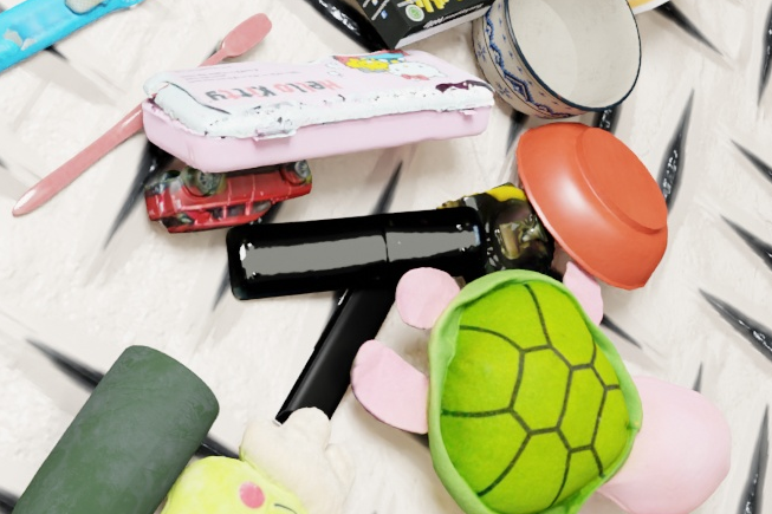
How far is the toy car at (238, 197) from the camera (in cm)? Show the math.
Opposite edges: (144, 202), (311, 189)
Real size ≈ 8.8 cm
Size in pixels = √((311 - 144)² + (202 - 189)²) = 168 px
Focal length ≈ 1080 px
Distance = focal length · real size / size in pixels = 1080 · 8.8 / 168 = 56.6 cm
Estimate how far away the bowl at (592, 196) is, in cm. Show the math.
Opposite edges: (529, 129), (645, 285)
Real size ≈ 12.3 cm
Size in pixels = √((645 - 529)² + (285 - 129)²) = 194 px
Distance = focal length · real size / size in pixels = 1080 · 12.3 / 194 = 68.5 cm
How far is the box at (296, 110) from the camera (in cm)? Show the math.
Opposite edges: (143, 130), (484, 82)
Real size ≈ 18.8 cm
Size in pixels = √((484 - 143)² + (130 - 82)²) = 344 px
Distance = focal length · real size / size in pixels = 1080 · 18.8 / 344 = 59.0 cm
